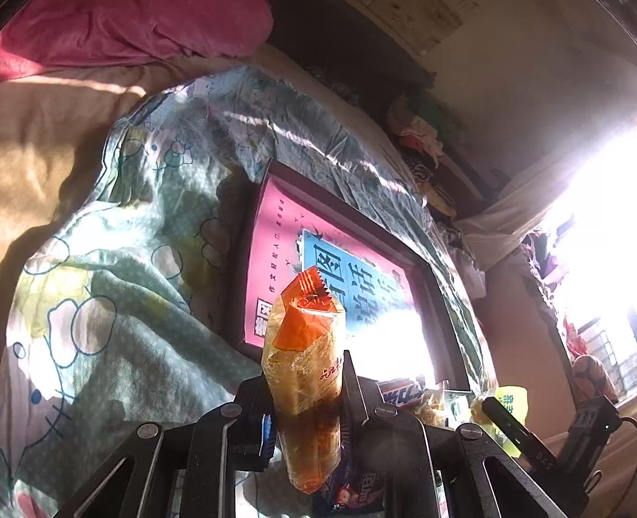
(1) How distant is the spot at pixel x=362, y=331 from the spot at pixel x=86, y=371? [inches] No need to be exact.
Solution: 9
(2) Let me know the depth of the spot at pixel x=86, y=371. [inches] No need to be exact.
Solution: 4
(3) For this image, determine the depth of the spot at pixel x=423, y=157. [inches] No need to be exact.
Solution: 63
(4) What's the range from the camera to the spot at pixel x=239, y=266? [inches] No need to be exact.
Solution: 8
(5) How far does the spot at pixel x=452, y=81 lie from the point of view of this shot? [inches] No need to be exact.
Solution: 66
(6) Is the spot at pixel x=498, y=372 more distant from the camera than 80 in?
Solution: No.
